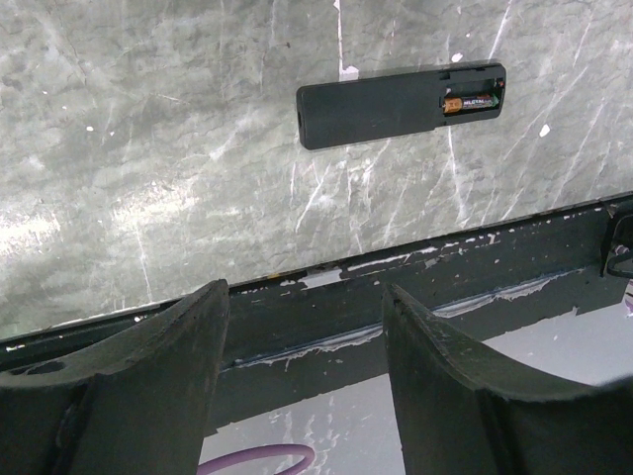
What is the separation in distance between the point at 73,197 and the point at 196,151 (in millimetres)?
74

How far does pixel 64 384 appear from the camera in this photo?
6.1 cm

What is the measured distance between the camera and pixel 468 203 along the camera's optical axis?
34.1 centimetres

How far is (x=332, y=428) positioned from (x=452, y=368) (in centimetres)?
35.2

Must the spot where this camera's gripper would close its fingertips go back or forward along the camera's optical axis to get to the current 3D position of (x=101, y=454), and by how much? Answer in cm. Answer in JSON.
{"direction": "back", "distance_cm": 8.5}

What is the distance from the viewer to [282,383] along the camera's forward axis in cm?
34.7

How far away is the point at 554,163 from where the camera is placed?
0.355 metres

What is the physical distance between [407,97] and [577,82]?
15.8 centimetres

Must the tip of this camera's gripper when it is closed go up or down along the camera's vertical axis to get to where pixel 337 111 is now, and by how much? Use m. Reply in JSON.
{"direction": "up", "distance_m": 0.096}

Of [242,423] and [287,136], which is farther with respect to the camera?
[242,423]

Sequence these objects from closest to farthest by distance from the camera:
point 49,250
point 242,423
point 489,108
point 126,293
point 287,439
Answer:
point 49,250
point 126,293
point 489,108
point 242,423
point 287,439

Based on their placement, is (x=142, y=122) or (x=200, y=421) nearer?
(x=200, y=421)

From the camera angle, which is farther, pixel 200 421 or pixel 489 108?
pixel 489 108

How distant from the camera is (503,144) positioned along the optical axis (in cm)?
33.0

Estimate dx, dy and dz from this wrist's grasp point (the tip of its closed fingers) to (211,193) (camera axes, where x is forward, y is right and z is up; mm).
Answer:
(123, -62, 46)

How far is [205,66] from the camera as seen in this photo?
24.1 centimetres

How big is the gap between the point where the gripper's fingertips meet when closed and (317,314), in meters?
0.192

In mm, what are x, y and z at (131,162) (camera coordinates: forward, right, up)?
(249, -108, 43)

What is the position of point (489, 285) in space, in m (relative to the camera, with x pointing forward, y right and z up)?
(0.387, 0.158, -0.044)

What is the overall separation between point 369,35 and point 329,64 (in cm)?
3.1

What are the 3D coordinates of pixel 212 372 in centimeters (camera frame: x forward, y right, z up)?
(12.7, -3.1, -4.0)

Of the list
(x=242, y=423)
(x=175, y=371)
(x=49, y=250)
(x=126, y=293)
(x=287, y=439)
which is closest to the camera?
(x=175, y=371)

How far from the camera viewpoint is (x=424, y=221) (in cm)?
33.5

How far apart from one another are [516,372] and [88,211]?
0.249 meters

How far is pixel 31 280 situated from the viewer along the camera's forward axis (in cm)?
25.7

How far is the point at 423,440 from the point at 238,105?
0.217m

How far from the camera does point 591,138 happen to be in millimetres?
357
